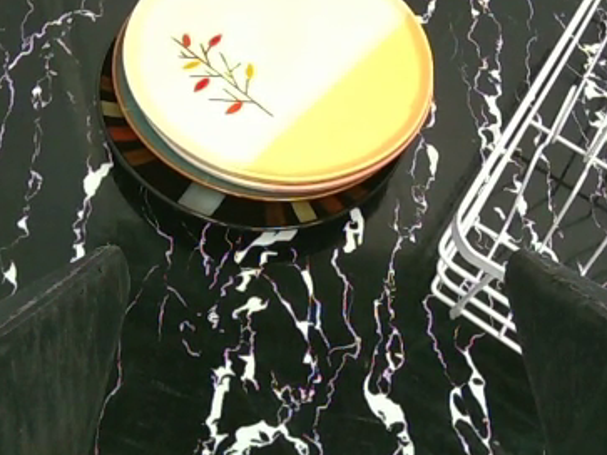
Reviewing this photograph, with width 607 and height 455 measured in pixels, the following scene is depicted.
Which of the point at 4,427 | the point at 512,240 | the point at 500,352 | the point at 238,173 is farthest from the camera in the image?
the point at 512,240

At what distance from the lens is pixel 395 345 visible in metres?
0.420

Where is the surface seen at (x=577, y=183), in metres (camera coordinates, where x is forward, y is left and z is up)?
(0.495, -0.213, 0.034)

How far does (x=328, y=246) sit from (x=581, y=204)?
0.663 ft

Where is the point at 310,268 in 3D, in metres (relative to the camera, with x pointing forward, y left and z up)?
(0.435, -0.005, -0.027)

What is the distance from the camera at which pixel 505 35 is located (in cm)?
55.5

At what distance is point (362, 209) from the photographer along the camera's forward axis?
18.09 inches

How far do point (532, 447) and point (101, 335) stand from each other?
0.347 m

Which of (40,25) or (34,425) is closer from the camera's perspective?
(34,425)

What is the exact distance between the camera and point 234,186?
0.397 meters

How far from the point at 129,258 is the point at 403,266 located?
0.180 m

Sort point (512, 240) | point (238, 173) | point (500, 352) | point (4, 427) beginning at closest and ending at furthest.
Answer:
1. point (4, 427)
2. point (238, 173)
3. point (500, 352)
4. point (512, 240)

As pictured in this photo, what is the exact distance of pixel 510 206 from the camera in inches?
18.86

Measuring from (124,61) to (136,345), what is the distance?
17.7 cm

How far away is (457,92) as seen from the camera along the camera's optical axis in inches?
20.42

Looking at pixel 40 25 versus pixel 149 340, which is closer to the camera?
pixel 149 340

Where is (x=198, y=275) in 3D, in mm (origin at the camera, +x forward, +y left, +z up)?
(422, 67, -30)

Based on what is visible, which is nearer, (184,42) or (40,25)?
(184,42)

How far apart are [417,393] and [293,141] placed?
0.175 m

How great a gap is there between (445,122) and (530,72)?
10.3 centimetres

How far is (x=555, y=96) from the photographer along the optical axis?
1.749ft

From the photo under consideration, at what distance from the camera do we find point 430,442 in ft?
1.304

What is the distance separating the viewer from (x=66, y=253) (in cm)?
41.6
